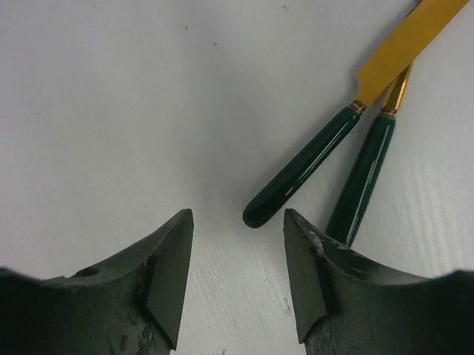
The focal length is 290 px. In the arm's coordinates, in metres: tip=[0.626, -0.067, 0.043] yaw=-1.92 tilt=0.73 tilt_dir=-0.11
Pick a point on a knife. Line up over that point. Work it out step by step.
Knife: pixel (418, 29)
Going straight down, the gripper lands at: (242, 206)
Offset right in the image ~ 0.081 m
Offset up in the image ~ 0.087 m
Image right, in the arm's axes = (cos(yaw), sin(yaw)) = (cos(-1.92), sin(-1.92)) = (-0.342, -0.940)
Image up, in the arm's axes = (-sin(yaw), cos(yaw)) = (0.940, -0.342)
Move = offset right * image right + offset up * image up = 0.081 * (-0.342, -0.940) + 0.087 * (0.940, -0.342) = (0.054, -0.106) m
Target = tip + move = (0.626, -0.067) + (0.054, -0.106) = (0.680, -0.173) m
Length of the move = sqrt(0.054**2 + (-0.106)**2) = 0.119 m
Lined up already (within 0.02 m)? 0.119 >= 0.02, so no
